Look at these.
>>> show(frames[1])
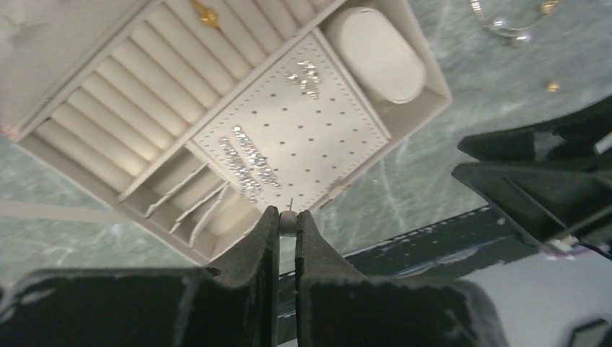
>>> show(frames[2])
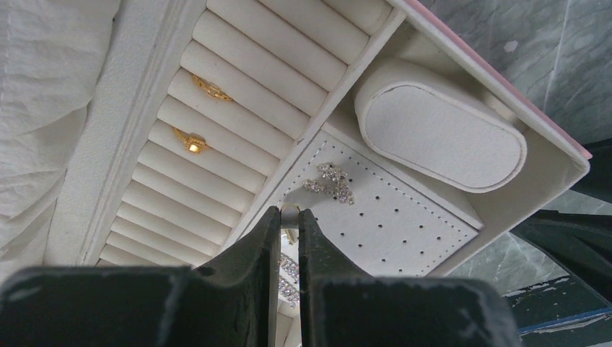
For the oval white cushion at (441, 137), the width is 3.5 centimeters.
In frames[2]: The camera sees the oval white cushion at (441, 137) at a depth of 12.3 centimeters.
